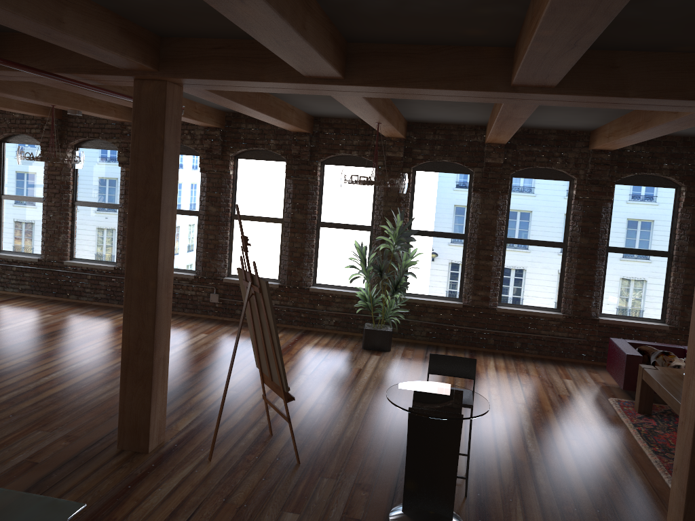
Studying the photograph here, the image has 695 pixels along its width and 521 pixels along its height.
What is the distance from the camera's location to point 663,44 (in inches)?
150

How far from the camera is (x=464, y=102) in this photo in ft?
22.4

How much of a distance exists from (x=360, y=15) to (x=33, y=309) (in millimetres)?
8350

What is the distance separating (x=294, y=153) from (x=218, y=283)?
2.50 m

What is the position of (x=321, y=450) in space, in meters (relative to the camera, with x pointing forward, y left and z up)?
(5.34, 0.23, -1.93)

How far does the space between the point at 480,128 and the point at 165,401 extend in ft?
19.5

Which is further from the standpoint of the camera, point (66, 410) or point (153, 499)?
point (66, 410)

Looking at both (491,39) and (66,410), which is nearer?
(491,39)

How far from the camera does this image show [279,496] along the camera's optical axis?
4.51m

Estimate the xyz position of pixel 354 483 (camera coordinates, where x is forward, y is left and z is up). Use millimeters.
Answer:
(4791, -57, -1998)

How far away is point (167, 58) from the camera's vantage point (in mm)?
4635

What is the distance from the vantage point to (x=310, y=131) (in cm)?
928

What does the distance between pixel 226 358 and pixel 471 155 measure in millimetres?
4575

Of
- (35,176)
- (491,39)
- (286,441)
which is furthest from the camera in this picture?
(35,176)

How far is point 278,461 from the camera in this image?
199 inches

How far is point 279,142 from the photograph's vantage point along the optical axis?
954 centimetres

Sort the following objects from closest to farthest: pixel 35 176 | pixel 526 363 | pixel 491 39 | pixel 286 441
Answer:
pixel 491 39
pixel 286 441
pixel 526 363
pixel 35 176

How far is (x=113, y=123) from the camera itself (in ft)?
33.0

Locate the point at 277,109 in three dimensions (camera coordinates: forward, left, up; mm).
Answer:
(7577, 885, 1553)

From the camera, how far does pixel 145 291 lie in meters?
4.93

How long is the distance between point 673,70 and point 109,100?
5709 mm

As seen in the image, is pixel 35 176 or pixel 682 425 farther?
pixel 35 176

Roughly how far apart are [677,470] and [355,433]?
270 cm
